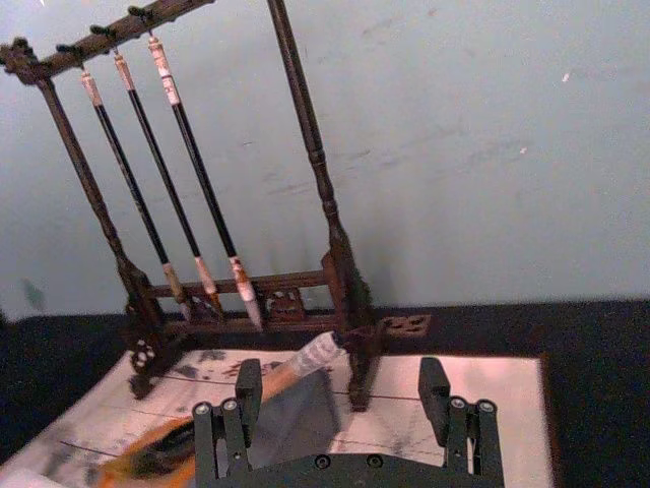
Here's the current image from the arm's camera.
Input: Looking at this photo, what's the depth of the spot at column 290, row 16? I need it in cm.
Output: 37.4 centimetres.
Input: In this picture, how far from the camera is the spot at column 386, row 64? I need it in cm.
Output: 36.2 centimetres.
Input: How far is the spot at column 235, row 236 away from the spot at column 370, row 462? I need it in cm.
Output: 44.3 centimetres.
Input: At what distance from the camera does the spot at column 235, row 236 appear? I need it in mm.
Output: 520 millimetres.
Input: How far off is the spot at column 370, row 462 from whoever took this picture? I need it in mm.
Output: 100 millimetres.
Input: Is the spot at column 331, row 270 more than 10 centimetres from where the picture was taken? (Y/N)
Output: Y.
